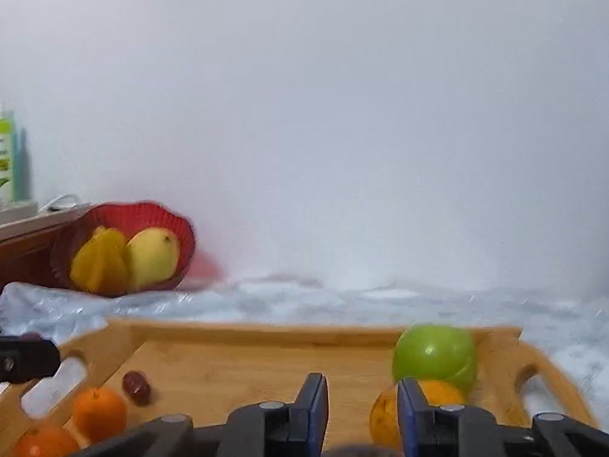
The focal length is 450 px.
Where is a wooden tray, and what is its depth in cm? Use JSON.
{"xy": [204, 371], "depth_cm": 33.3}
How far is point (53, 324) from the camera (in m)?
0.413
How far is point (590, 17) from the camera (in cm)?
58.5
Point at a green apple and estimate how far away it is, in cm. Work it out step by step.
Location: (427, 350)
Edge pixels: (394, 348), (477, 363)
Size in pixels = √((477 - 394)² + (363 - 348)²) = 84 px
True size ≈ 5.4 cm
Distance = focal length × true size / size in pixels = 450 × 5.4 / 84 = 28.9 cm
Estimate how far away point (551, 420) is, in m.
0.088
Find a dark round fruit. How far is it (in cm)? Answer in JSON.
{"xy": [137, 388], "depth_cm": 27.8}
